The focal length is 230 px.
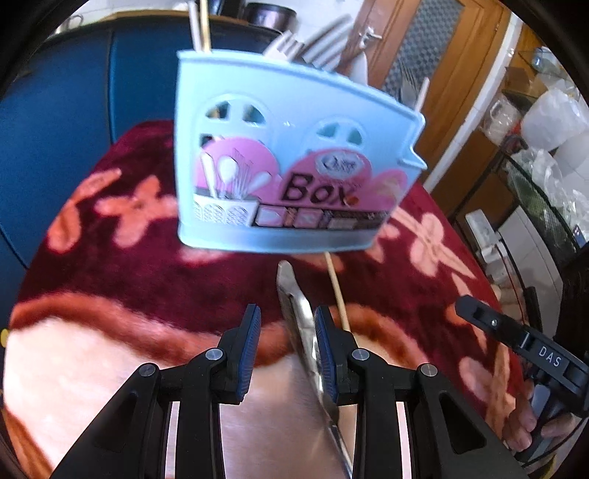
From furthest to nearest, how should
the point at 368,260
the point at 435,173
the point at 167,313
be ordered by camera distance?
1. the point at 435,173
2. the point at 368,260
3. the point at 167,313

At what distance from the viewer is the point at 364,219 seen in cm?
18.8

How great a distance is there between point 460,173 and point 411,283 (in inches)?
48.13

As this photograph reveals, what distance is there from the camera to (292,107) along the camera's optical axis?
3.95 inches

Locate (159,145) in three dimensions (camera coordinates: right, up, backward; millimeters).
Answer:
(-180, 148, -252)

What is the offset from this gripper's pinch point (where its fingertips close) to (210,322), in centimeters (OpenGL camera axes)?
(-4.9, -0.9, -0.1)

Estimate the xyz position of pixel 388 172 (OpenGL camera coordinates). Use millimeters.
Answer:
(72, 58, -148)

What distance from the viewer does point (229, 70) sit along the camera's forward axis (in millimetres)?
80

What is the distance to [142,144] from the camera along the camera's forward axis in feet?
0.807

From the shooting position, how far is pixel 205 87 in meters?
0.085

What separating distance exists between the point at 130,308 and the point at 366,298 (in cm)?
17.5

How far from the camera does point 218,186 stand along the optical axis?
0.132 meters

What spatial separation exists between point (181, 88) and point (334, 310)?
0.172 meters

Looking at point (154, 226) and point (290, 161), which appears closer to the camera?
point (290, 161)

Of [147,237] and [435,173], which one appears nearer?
[147,237]

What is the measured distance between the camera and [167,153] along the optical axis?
24.3 cm

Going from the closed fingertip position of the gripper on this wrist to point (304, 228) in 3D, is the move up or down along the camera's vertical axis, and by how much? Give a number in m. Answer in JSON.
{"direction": "up", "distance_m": 0.053}

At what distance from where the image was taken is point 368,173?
0.141 meters

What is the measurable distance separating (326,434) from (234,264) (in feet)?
0.441

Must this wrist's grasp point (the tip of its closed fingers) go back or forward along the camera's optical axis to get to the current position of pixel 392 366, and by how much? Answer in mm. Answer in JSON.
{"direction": "back", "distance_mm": 59}

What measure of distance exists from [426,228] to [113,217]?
15.24 inches

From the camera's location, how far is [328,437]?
0.326 ft

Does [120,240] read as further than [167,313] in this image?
Yes

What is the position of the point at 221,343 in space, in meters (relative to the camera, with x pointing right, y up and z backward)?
(-0.028, -0.038, -0.085)

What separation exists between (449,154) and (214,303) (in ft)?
5.346

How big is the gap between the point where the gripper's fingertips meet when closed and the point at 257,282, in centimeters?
4.1

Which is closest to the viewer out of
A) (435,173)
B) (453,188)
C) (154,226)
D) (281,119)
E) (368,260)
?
(281,119)
